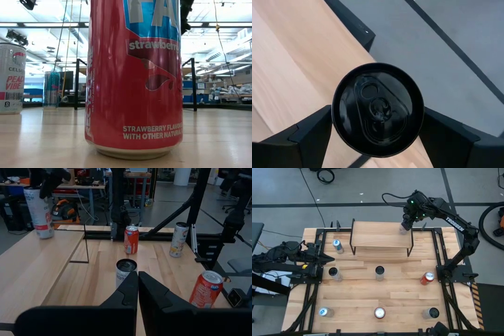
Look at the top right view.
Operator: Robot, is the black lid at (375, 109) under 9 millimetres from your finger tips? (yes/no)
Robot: no
